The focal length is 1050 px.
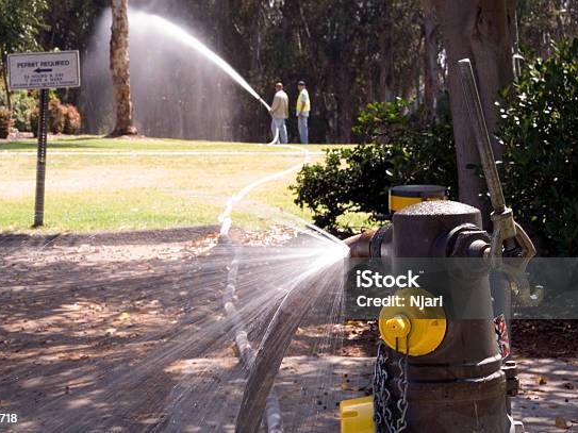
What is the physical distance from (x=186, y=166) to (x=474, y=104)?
1666cm

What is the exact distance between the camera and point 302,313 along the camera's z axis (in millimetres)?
2801

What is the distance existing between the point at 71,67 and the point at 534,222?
7.13 metres

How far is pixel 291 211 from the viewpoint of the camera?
12.6 meters

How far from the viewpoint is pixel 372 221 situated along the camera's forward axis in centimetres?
1063

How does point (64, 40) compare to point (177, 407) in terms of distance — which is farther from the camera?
point (64, 40)

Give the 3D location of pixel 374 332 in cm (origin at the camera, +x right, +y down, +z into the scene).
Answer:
(54, 74, 667)

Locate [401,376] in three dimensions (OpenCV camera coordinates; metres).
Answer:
(0.28, 0.40, 2.64)

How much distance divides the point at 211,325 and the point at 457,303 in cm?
426

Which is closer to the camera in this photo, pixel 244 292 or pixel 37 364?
pixel 37 364

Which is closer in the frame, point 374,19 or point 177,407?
point 177,407

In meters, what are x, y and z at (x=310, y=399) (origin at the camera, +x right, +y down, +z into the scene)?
(0.10, 0.82, 4.72)

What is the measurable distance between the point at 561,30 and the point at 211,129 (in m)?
16.3

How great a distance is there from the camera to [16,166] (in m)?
19.2

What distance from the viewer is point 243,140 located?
48.5 meters

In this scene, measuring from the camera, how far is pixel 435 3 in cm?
743

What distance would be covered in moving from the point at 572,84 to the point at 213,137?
139ft

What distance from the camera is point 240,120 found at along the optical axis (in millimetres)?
48024

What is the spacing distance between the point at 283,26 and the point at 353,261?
42373 mm

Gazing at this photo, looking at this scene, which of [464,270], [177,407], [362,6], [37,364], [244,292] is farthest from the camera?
[362,6]

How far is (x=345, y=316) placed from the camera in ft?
23.0

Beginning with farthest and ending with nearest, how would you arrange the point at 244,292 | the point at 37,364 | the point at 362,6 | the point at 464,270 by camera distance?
1. the point at 362,6
2. the point at 244,292
3. the point at 37,364
4. the point at 464,270

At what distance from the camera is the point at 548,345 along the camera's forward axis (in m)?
6.24
